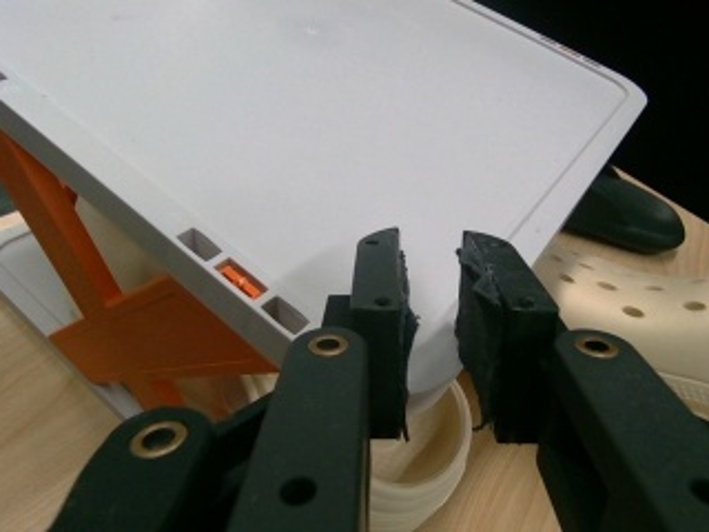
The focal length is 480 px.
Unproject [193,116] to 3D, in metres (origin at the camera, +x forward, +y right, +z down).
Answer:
(0.137, -0.045, -0.042)

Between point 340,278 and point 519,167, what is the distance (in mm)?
95

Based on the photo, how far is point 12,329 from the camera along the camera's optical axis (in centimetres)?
27.0

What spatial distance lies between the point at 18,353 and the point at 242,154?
0.695 feet

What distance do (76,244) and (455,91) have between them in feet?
0.48

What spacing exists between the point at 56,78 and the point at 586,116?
0.20 m

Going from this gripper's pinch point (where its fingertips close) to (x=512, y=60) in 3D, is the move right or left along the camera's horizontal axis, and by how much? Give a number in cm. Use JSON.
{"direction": "right", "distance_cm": 6.1}

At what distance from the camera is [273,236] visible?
0.11m

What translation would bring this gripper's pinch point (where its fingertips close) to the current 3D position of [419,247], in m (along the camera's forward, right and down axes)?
(0.004, -0.001, -0.007)

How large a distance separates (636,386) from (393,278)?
0.04 metres

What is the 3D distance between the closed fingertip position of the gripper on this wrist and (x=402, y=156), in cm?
5.4

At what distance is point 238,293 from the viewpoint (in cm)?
9.7

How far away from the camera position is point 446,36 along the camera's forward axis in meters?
0.23

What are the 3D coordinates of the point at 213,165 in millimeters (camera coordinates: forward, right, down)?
(121, -35, -25)

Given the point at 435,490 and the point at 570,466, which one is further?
the point at 435,490

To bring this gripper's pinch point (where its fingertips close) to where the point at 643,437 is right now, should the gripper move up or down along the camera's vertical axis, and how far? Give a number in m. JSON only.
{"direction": "down", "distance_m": 0.017}

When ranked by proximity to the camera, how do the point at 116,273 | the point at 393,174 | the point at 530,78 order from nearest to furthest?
the point at 393,174
the point at 116,273
the point at 530,78

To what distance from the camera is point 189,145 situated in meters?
0.12

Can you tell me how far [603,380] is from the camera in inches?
2.42

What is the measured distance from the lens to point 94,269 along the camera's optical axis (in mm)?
159

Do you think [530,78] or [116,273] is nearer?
[116,273]

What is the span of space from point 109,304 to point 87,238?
0.074 feet

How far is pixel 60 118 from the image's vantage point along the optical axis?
0.419 feet

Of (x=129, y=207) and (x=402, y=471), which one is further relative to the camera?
(x=402, y=471)

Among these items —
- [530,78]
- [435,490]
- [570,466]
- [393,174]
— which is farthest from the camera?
[530,78]

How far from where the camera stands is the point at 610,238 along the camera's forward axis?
42.6cm

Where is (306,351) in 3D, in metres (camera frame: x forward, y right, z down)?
(0.069, -0.007, 0.012)
